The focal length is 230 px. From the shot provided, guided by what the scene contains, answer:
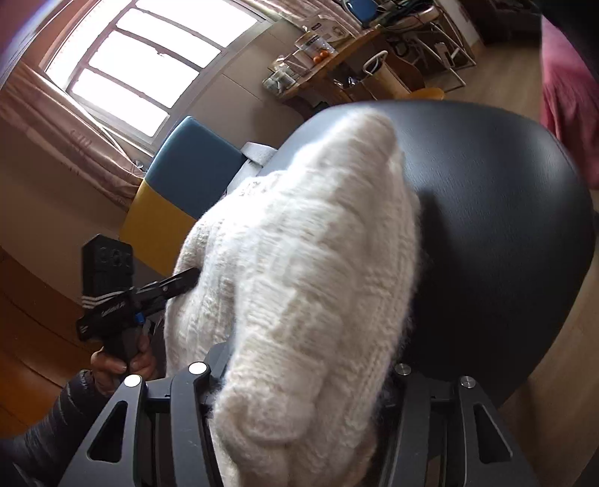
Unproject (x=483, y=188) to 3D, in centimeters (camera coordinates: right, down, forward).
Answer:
(14.1, -5.5, 12.7)

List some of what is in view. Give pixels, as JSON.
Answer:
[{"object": "window", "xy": [150, 64]}]

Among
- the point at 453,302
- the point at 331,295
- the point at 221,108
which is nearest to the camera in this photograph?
the point at 331,295

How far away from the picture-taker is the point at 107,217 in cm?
100.8

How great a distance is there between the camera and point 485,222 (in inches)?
4.68

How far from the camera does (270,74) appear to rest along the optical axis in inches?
37.79

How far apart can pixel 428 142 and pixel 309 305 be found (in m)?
0.223

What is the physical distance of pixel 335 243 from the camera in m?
0.070

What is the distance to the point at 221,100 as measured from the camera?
3.223 ft

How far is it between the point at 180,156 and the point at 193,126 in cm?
15.2

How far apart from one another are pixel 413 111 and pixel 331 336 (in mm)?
299

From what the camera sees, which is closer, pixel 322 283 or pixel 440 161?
pixel 322 283

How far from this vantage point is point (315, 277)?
0.068 metres

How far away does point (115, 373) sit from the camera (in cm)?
17.4

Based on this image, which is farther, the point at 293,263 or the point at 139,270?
the point at 139,270

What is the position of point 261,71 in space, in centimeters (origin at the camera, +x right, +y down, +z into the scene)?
(-20.1, -104.1, 94.3)

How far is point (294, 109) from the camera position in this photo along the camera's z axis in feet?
3.567

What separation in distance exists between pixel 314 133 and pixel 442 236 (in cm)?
33.2
